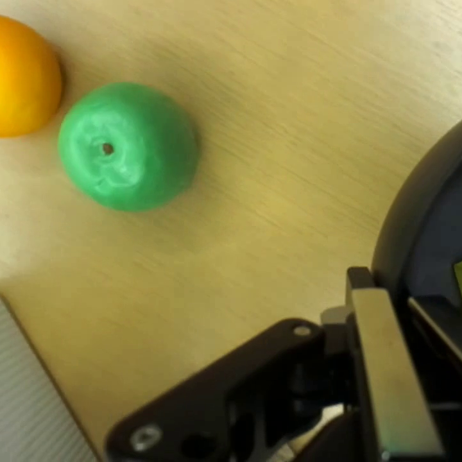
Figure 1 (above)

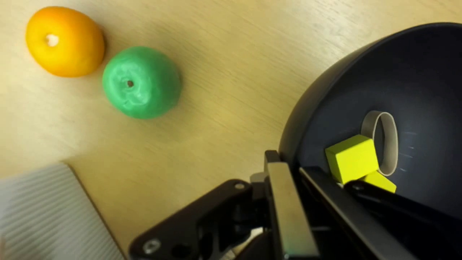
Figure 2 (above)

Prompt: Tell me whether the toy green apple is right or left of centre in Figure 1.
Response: left

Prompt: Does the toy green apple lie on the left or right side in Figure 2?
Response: left

